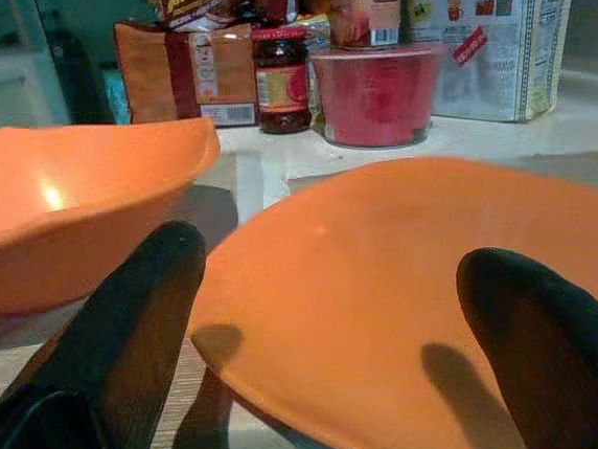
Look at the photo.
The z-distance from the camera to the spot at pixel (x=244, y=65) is 488 mm.
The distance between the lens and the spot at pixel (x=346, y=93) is 383 mm.
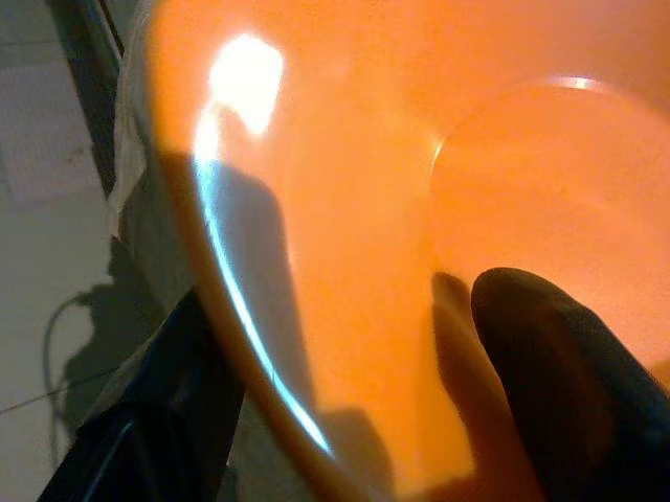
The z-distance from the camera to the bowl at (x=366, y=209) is 98 mm.
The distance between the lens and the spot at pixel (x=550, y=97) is 132 mm.
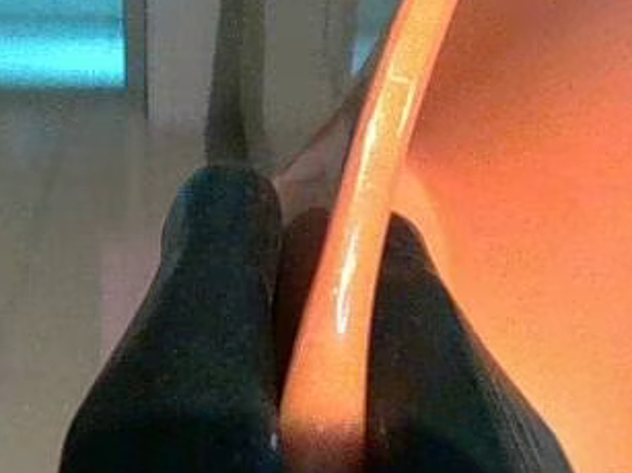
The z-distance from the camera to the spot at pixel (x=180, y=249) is 76 mm.
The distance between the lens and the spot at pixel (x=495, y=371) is 69 mm.
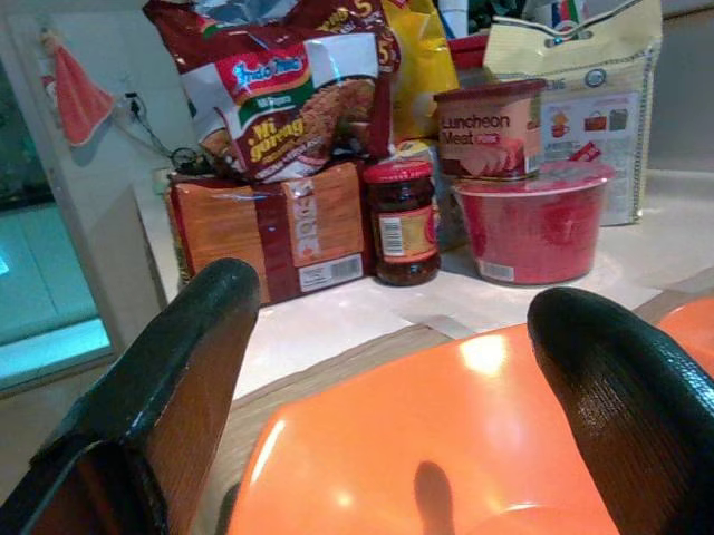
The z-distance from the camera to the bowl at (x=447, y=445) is 180 mm.
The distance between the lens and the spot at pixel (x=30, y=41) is 1339 mm.
